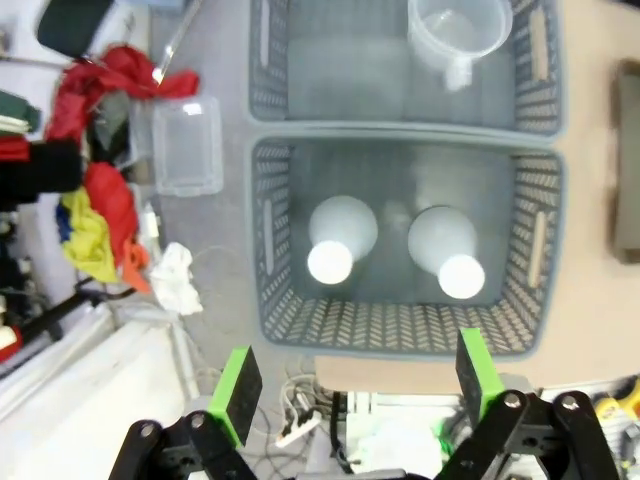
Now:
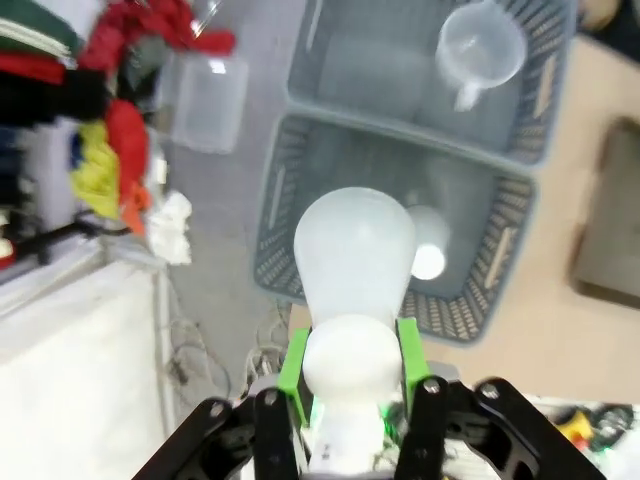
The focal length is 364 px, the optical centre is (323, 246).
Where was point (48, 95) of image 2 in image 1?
[19, 172]
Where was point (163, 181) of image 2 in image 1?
[156, 234]
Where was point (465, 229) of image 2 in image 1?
[487, 223]
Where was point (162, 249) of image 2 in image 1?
[171, 302]
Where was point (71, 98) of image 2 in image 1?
[43, 170]
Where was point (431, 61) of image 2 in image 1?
[406, 47]
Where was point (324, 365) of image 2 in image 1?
out of view
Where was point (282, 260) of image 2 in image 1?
[292, 304]
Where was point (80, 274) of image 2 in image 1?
[94, 344]
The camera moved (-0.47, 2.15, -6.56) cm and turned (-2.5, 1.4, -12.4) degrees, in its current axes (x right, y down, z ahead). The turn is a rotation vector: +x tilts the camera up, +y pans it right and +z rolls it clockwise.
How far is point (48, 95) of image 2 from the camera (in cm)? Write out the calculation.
In image 1: (19, 172)
Lens distortion: too large to triangulate
Estimated depth ≈ 83.9 cm
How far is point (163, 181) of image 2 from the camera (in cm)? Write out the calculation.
In image 1: (156, 234)
Lens distortion: too large to triangulate
Estimated depth ≈ 144.2 cm
